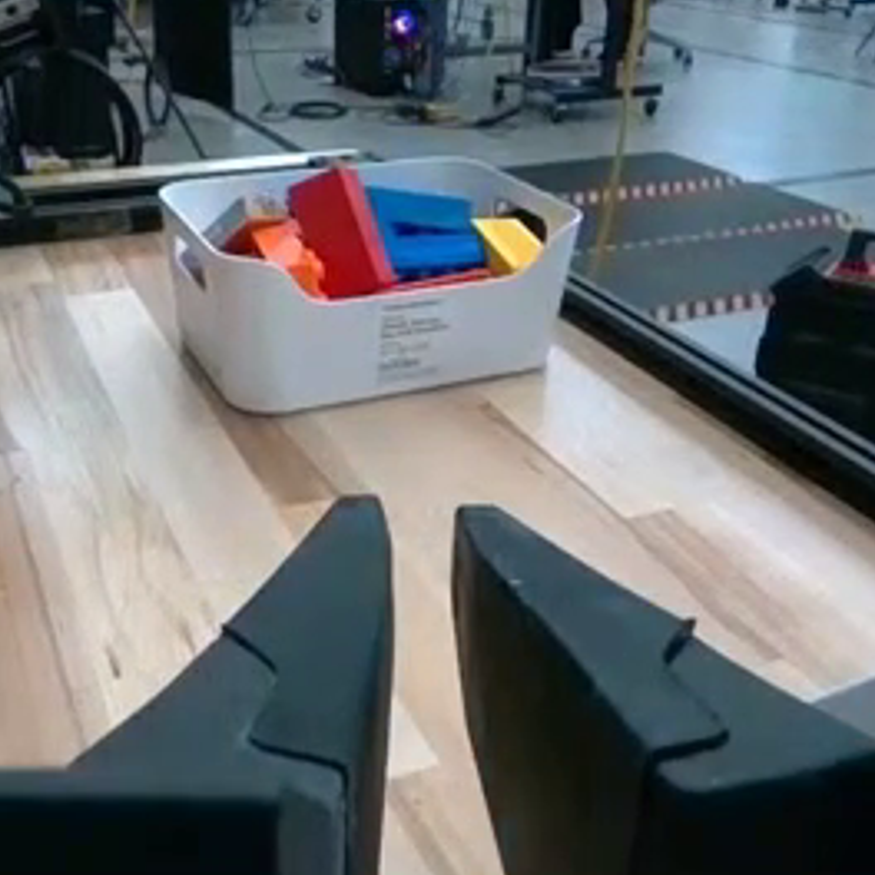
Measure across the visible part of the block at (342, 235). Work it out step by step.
Actual size ≈ 6.4 cm
Edges: (317, 176), (368, 294)
Apparent size = sqrt((368 - 317)^2 + (294 - 176)^2) = 129 px
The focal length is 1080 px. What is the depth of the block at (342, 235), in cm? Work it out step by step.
Depth = focal length * actual size / apparent size = 1080 * 6.4 / 129 = 53.6 cm
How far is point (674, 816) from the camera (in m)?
0.056
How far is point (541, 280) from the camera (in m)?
0.541
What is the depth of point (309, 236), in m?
0.540
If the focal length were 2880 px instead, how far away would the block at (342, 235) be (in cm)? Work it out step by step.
Depth = focal length * actual size / apparent size = 2880 * 6.4 / 129 = 142.9 cm
